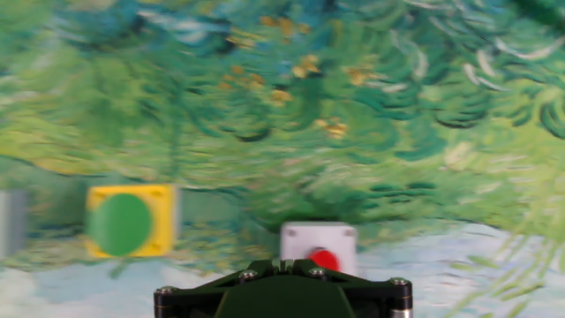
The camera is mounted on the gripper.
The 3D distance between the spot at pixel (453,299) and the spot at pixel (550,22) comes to 34.8 cm.
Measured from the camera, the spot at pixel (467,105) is 46.7 cm away.
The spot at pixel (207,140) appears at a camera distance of 44.6 cm.
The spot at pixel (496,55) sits 47.0 cm from the camera.
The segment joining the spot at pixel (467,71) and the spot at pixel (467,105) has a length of 4.0 cm.
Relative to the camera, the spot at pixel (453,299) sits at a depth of 46.5 cm.
